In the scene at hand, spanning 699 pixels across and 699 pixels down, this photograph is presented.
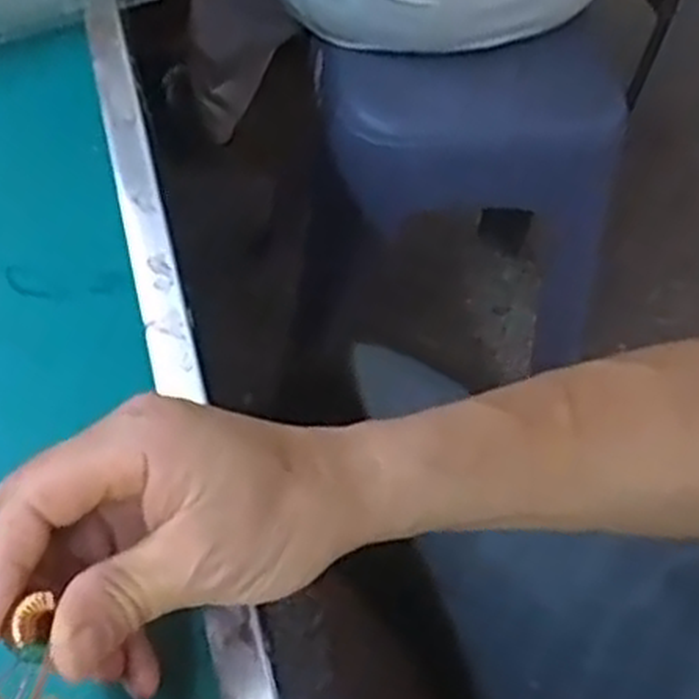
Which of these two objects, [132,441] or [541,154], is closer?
[132,441]

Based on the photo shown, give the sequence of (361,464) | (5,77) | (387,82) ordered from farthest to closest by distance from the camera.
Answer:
(387,82) → (5,77) → (361,464)

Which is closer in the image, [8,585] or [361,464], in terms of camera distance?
[8,585]

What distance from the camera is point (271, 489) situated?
0.953 ft

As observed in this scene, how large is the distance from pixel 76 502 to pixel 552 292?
1.167m

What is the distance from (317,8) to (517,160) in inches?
9.18

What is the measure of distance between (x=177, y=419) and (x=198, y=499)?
25 mm

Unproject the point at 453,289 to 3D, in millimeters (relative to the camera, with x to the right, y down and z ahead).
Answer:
(139, -78, 1308)

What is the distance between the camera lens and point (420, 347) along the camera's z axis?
4.254 feet

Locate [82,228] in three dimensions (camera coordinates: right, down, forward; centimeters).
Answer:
(-12.4, -5.5, 43.7)

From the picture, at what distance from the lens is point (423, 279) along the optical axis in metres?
1.301

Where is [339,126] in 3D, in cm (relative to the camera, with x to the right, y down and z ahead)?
(-1.1, -20.3, 89.4)

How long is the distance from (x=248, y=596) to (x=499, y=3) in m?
0.717

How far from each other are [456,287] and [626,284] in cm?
24.4

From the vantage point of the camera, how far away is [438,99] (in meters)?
0.906

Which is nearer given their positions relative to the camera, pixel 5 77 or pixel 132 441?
pixel 132 441

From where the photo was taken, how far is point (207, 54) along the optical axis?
1288mm

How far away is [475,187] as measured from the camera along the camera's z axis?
3.082ft

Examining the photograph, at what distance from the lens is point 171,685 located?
313 millimetres

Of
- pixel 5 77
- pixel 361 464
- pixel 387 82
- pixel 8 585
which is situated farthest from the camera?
pixel 387 82

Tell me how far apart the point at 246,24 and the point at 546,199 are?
0.500 m

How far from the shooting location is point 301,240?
1.275 metres

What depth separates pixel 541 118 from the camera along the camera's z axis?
931mm
